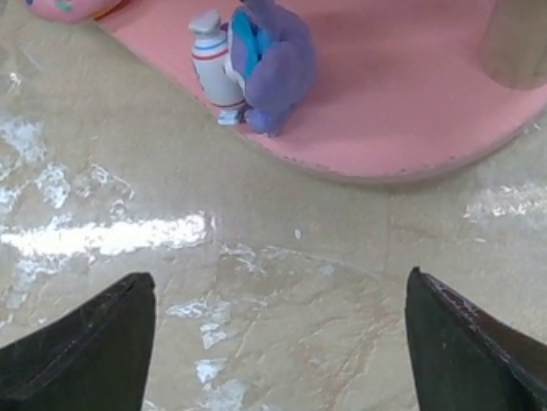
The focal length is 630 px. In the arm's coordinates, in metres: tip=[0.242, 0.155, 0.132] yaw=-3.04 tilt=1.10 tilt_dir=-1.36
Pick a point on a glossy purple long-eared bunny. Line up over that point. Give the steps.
Glossy purple long-eared bunny: pixel (282, 77)
Where the gripper would land: (339, 312)
Error right in the picture ≈ -0.003 m
Error up in the picture ≈ 0.061 m
Picture right, in the arm's axes = (cos(yaw), sin(yaw)) = (cos(-3.04), sin(-3.04)) = (-0.995, -0.101)
Picture up, in the arm's axes = (-sin(yaw), cos(yaw)) = (0.101, -0.995)
Move = error right * picture right + error up * picture up = -0.003 * (-0.995, -0.101) + 0.061 * (0.101, -0.995) = (0.009, -0.060) m
New position = tip + move = (0.242, 0.155) + (0.009, -0.060) = (0.251, 0.095) m
Distance to move = sqrt(0.009^2 + (-0.060)^2) = 0.061 m
Lined up already (within 0.02 m)? 0.061 >= 0.02, so no
